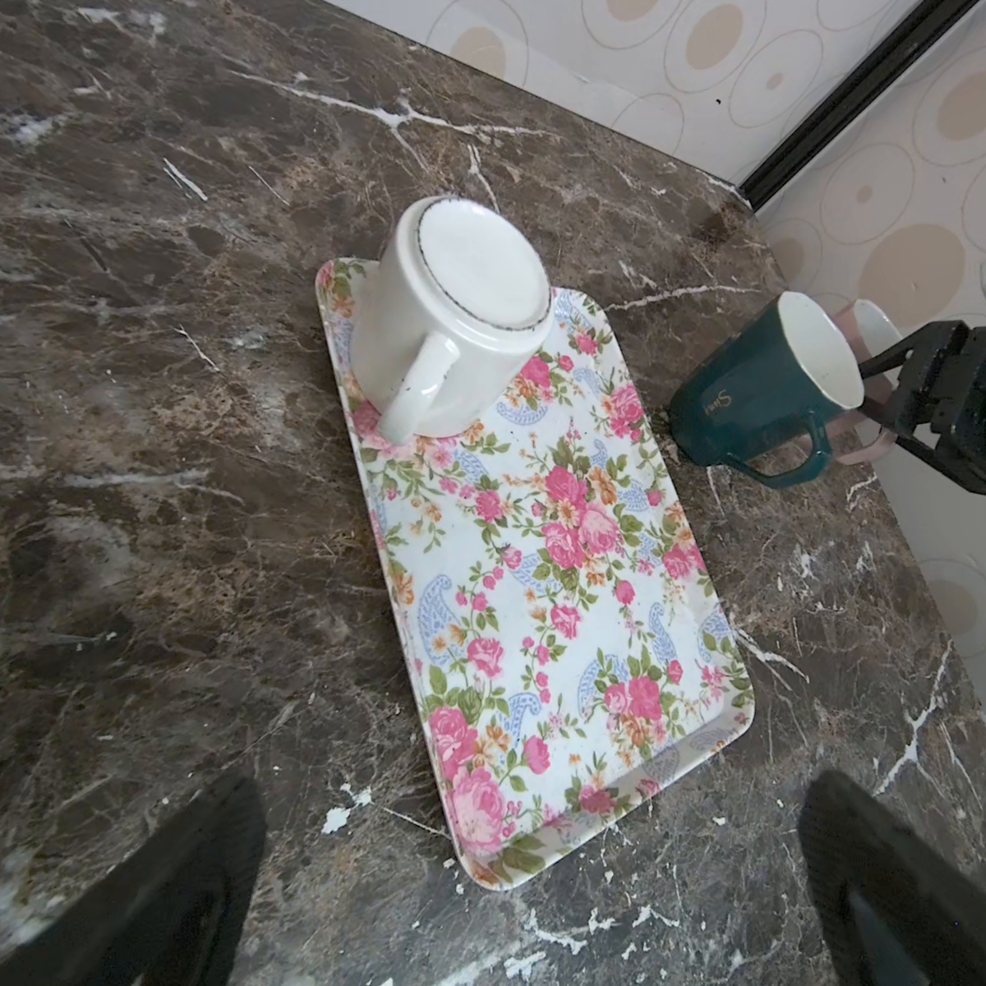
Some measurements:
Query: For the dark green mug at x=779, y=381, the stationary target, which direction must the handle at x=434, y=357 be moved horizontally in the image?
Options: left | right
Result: right
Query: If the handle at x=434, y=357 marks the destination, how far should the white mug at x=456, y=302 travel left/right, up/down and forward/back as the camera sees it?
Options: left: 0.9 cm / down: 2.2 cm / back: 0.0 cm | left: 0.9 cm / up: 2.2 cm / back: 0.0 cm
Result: left: 0.9 cm / down: 2.2 cm / back: 0.0 cm
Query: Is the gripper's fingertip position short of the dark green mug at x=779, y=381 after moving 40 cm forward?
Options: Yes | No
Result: No
